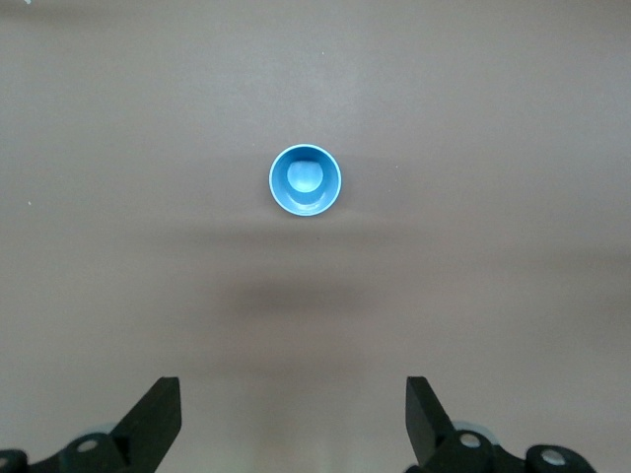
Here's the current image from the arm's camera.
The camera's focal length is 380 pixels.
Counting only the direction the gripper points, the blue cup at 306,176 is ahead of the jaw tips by 35.7 cm.
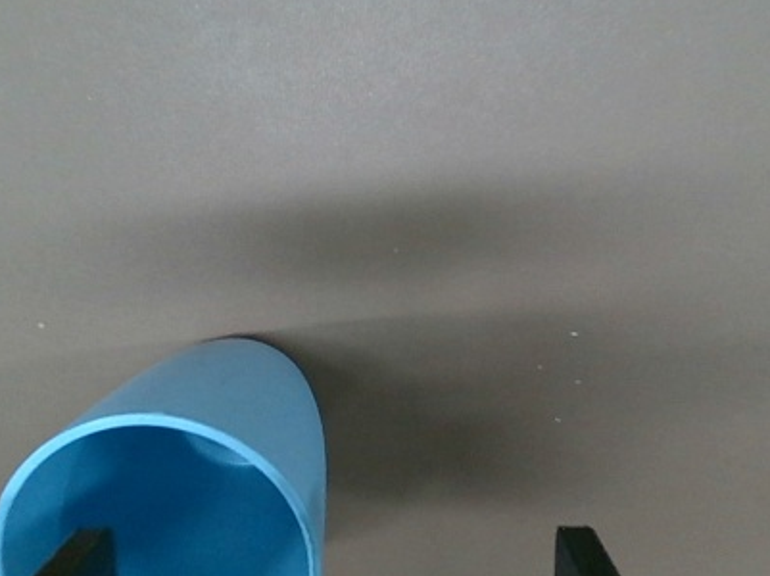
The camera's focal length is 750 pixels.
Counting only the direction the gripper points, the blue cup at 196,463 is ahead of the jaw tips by 9.9 cm.
